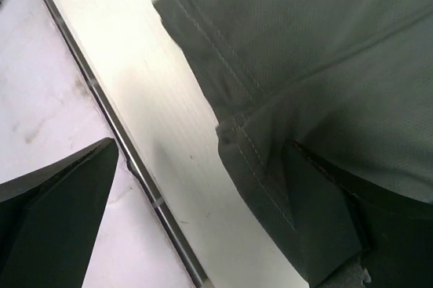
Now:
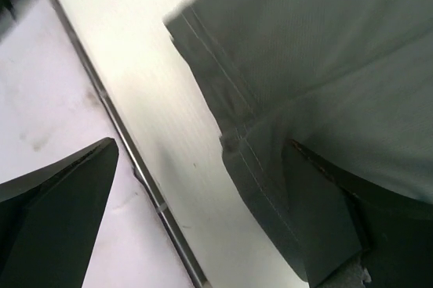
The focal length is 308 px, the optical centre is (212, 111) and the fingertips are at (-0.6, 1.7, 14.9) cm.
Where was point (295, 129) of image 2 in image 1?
[299, 117]
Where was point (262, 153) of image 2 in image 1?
[261, 144]
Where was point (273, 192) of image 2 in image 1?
[273, 186]
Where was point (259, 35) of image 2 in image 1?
[257, 13]
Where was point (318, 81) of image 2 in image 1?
[326, 61]
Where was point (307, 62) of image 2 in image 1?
[313, 41]
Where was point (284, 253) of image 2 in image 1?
[285, 252]
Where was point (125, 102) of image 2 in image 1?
[117, 91]
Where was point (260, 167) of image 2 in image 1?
[259, 160]
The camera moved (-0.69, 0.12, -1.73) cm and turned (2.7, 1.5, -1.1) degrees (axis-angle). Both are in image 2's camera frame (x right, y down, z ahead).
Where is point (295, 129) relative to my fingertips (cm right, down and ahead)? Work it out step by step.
Match in image 1: (299, 117)
Lens distortion: small
Corrected for the turn = (299, 117) rotated by (-2.7, -1.5, 1.1) degrees = (290, 133)
Parallax in x = 290 - 295 = -5 px, too small to triangulate
Depth ≈ 17.1 cm
Right of the camera = (x - centre x) × depth / focal length = (295 - 212) × 17.1 / 308 = 4.6 cm
Down from the camera = (y - centre y) × depth / focal length = (129 - 111) × 17.1 / 308 = 1.0 cm
Offset = (right, down, depth) - fingertips = (4.6, 1.0, 17.1) - (-0.6, 1.7, 14.9) = (5.2, -0.7, 2.2) cm
Between the fingers? no
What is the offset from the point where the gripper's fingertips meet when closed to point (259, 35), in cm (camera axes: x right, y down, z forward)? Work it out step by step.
Match in image 1: (257, 13)
Lens distortion: small
Corrected for the turn = (257, 13) rotated by (-2.7, -1.5, 1.1) degrees = (250, 30)
Parallax in x = 250 - 259 = -9 px, too small to triangulate
Depth ≈ 18.1 cm
Right of the camera = (x - centre x) × depth / focal length = (259 - 212) × 18.1 / 308 = 2.8 cm
Down from the camera = (y - centre y) × depth / focal length = (35 - 111) × 18.1 / 308 = -4.5 cm
Offset = (right, down, depth) - fingertips = (2.8, -4.5, 18.1) - (-0.6, 1.7, 14.9) = (3.4, -6.2, 3.2) cm
Between the fingers? no
